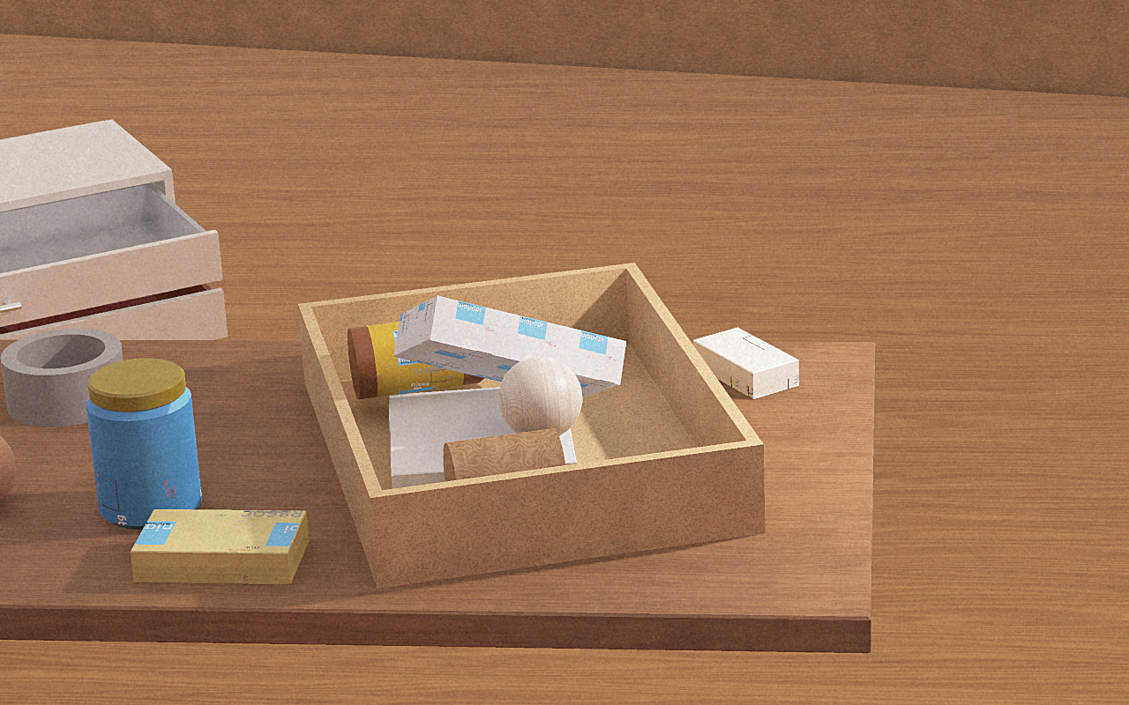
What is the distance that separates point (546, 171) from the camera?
5.344 metres

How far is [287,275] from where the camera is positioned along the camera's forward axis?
4.888m

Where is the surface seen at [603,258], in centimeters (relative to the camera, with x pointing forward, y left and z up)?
(489.6, -7.0, 16.7)

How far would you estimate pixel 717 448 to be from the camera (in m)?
2.069

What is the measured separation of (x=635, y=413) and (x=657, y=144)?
125.79 inches

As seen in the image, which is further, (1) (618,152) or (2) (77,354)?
(1) (618,152)

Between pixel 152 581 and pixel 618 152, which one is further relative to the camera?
pixel 618 152

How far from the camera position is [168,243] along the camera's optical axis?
3.805 meters

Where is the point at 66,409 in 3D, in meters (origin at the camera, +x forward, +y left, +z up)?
(2.338, 0.423, -0.048)

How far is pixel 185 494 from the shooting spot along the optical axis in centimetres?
215.3

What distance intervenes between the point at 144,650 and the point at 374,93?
2415 millimetres

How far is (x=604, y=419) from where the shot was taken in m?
2.300

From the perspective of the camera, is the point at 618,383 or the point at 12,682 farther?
the point at 12,682

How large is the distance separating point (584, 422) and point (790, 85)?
356.7 cm

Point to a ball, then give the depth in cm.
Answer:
(540,396), 214.3 cm

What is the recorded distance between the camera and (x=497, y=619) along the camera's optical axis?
2.004m

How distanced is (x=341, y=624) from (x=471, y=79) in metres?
3.976

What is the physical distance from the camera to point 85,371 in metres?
2.332
